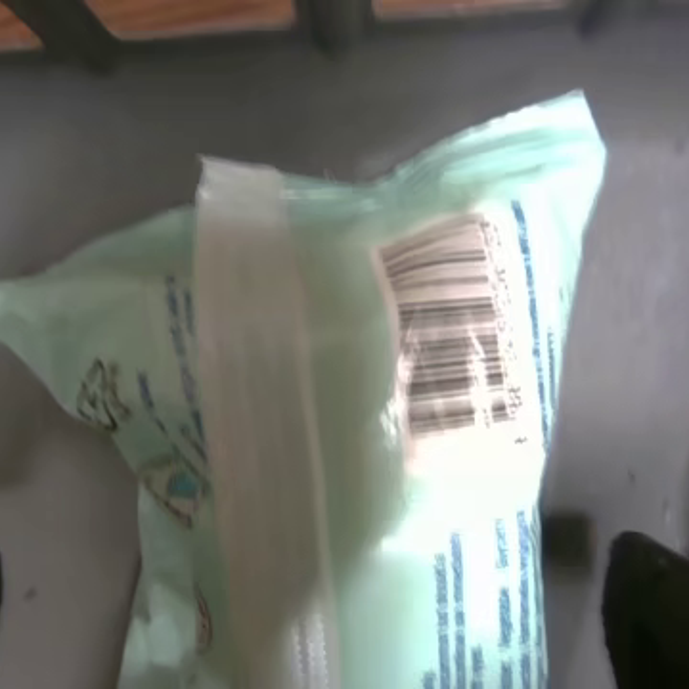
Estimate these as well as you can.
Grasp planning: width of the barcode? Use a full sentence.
The width of the barcode is 11 mm.

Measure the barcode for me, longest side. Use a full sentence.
Judging from the image, the barcode is about 22 mm long.

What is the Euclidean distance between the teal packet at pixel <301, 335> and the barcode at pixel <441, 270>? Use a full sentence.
In the real scene, the teal packet at pixel <301, 335> and the barcode at pixel <441, 270> are separated by 16 mm, point to point.

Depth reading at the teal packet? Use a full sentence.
The range from the camera to the teal packet is 65 mm.

